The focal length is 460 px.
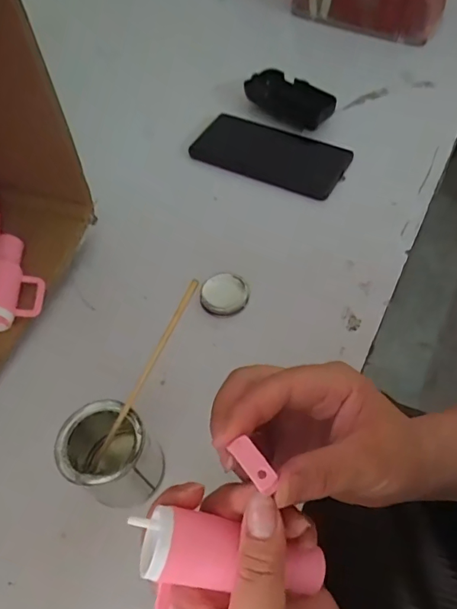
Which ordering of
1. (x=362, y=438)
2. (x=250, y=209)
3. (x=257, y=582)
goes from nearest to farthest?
(x=257, y=582), (x=362, y=438), (x=250, y=209)

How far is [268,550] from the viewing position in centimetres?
18.1

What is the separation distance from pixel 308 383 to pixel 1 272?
284mm

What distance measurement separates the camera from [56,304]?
16.28 inches

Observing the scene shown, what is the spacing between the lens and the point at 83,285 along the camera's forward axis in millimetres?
419

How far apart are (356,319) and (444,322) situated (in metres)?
0.876

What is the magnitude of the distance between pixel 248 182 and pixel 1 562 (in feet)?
1.231

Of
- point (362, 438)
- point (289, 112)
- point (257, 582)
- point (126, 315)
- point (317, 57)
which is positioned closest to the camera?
point (257, 582)

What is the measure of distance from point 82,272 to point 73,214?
0.170ft

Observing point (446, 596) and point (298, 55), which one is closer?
point (446, 596)

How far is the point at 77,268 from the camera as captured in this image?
42.4cm

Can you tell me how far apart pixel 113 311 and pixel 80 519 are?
17.1 cm

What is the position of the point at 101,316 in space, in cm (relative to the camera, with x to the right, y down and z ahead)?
(-10.9, 1.1, 40.6)

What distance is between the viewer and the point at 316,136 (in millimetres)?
499

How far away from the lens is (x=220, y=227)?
49.3 cm

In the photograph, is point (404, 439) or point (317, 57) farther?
point (317, 57)

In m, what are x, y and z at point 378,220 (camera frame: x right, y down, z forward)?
(0.141, -0.078, 0.434)

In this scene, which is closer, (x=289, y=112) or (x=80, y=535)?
(x=80, y=535)

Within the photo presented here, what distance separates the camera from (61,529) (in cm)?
30.4

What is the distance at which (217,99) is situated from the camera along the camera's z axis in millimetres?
552

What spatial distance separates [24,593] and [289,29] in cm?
73.9

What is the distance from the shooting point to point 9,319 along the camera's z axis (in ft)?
1.202

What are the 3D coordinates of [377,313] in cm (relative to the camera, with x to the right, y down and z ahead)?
(12.3, 0.8, 37.6)
